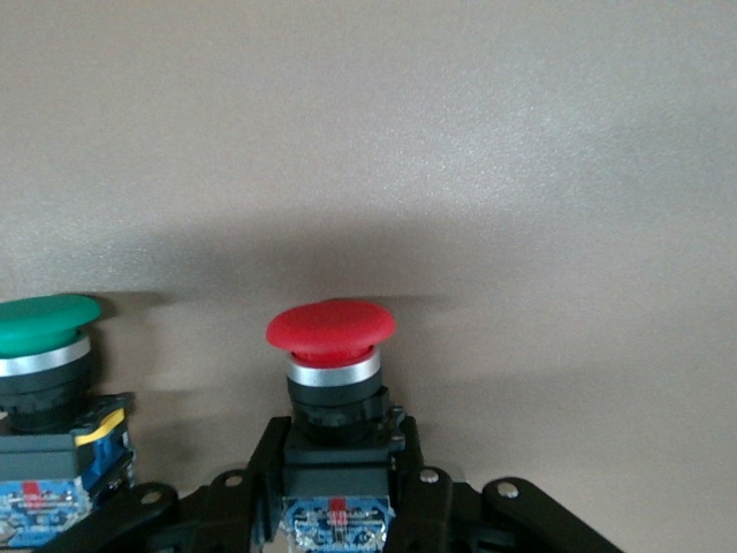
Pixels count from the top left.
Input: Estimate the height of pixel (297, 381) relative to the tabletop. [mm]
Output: 26 mm.
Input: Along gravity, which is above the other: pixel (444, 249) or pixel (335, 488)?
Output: Pixel (335, 488).
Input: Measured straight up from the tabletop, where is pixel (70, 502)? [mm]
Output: 27 mm.
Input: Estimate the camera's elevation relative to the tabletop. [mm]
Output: 153 mm.
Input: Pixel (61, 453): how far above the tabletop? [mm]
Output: 27 mm.
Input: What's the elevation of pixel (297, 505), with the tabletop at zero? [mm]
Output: 32 mm.
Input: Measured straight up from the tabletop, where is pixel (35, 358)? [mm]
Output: 25 mm.
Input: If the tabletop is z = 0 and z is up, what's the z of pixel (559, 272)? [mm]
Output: 0 mm.
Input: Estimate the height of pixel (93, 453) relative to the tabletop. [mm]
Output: 20 mm.
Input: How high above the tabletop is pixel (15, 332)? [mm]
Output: 27 mm.
